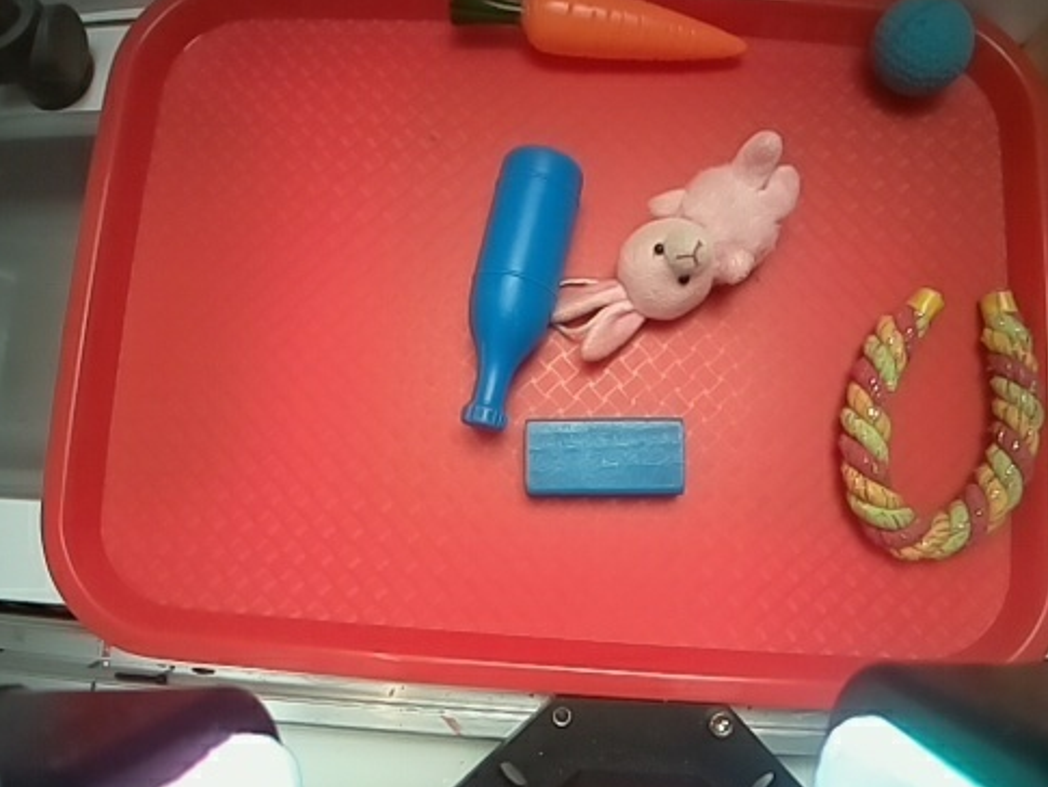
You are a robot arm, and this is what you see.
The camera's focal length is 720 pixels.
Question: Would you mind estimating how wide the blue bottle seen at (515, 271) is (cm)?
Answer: 3.1 centimeters

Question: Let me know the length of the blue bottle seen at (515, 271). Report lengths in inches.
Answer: 4.2 inches

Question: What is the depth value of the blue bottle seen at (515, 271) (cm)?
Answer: 26.2 centimeters

